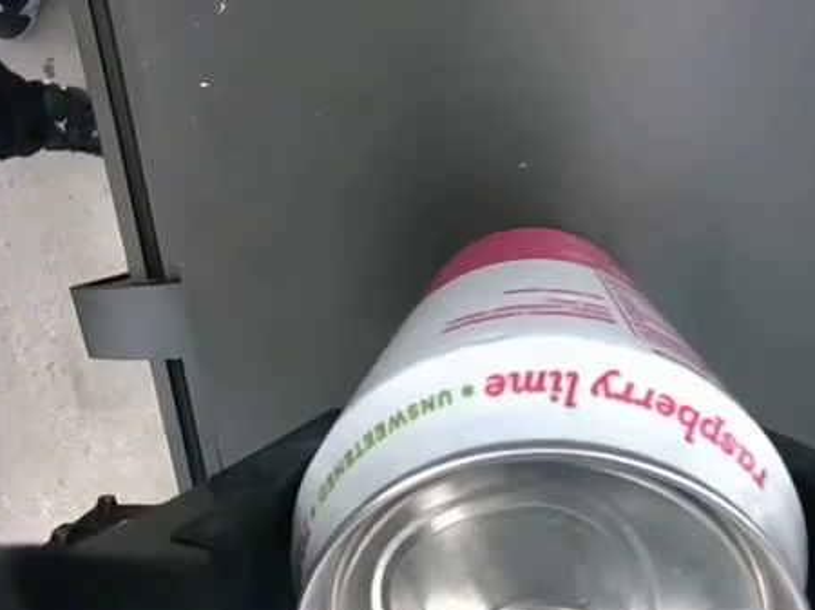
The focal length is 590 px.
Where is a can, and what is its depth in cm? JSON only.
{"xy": [549, 507], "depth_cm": 6.5}
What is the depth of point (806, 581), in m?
0.077
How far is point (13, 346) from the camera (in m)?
1.189
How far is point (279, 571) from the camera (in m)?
0.074
